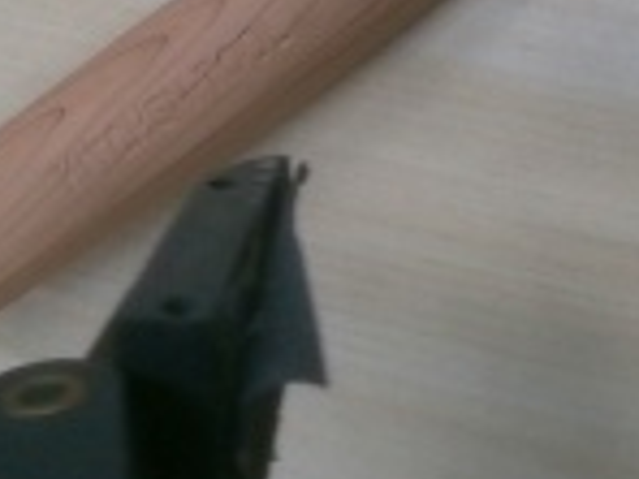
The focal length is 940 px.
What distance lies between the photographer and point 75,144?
164mm

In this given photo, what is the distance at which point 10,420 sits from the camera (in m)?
0.070

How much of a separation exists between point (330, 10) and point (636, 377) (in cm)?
8.2

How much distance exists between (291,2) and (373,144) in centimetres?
2.8

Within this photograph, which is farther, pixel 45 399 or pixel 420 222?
pixel 420 222

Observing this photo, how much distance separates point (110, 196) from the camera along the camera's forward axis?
0.167 metres

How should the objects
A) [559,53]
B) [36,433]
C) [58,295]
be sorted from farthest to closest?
[58,295] > [559,53] > [36,433]

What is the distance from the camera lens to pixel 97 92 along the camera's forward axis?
0.536 feet

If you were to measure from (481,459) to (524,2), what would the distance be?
0.081m

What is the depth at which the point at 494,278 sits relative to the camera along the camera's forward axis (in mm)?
164

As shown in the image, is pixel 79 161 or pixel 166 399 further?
pixel 79 161

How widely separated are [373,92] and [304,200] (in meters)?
0.023

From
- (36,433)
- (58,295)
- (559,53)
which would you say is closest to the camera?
(36,433)

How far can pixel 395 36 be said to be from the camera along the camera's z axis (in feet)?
0.521

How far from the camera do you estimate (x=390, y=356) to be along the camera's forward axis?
0.171m

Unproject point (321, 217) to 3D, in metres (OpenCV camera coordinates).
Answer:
(0.001, -0.004, 0.169)

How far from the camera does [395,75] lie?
0.526 ft

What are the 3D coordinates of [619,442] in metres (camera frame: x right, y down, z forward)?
(0.052, 0.035, 0.162)

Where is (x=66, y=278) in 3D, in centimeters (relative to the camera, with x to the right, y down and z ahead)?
(-4.7, 0.7, 18.5)

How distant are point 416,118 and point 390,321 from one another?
0.037m

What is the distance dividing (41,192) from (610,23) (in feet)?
0.333

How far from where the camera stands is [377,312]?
17.0 cm

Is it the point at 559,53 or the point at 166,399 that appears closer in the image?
the point at 166,399
